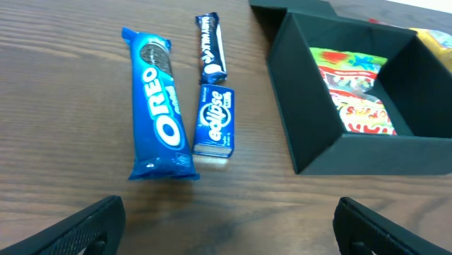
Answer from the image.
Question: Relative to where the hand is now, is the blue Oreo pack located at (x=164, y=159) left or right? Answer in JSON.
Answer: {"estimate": "left"}

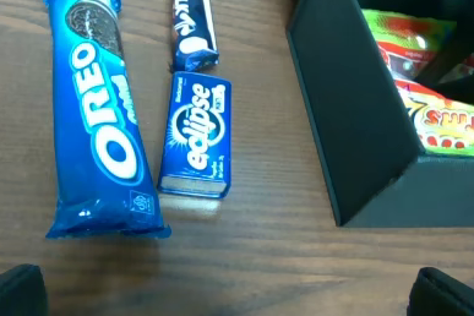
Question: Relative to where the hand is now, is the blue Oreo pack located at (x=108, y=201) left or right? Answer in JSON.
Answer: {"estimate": "left"}

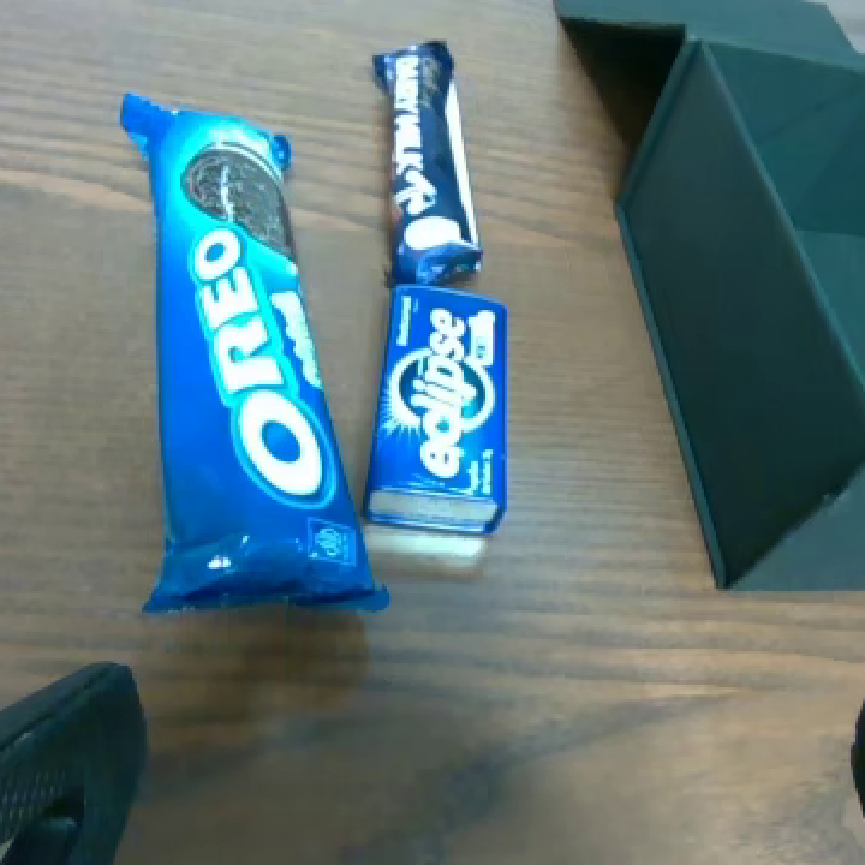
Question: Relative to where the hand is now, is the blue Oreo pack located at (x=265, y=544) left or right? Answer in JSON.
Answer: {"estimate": "left"}

